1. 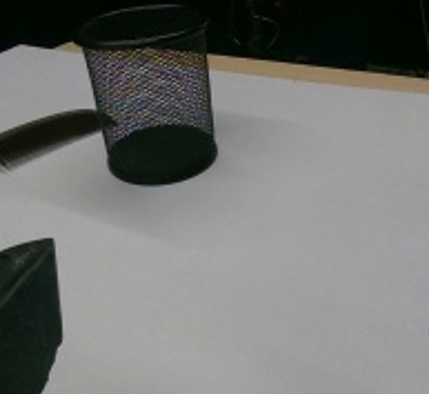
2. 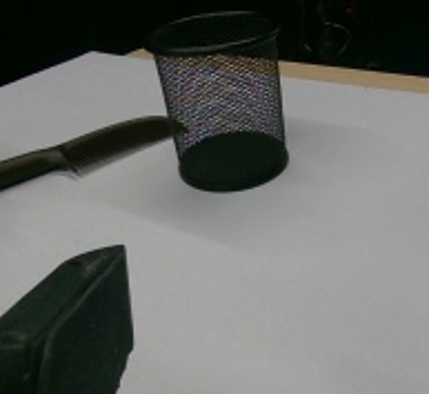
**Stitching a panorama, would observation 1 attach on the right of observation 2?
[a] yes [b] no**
a

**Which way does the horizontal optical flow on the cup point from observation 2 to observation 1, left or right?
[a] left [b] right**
a

